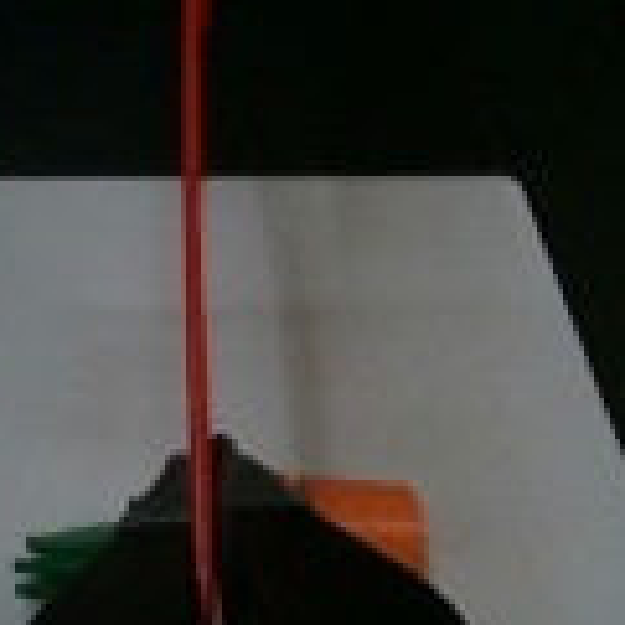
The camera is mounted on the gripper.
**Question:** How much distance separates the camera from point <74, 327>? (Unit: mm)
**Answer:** From the lens, point <74, 327> is about 322 millimeters away.

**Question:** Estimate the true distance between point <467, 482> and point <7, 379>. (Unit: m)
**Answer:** Straight-line distance, point <467, 482> to point <7, 379>: 0.180 meters.

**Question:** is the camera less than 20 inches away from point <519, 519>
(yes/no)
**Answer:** Yes

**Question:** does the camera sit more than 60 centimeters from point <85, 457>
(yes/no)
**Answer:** No

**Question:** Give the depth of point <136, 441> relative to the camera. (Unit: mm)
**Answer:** In camera coordinates, point <136, 441> has a depth of 301 millimeters.

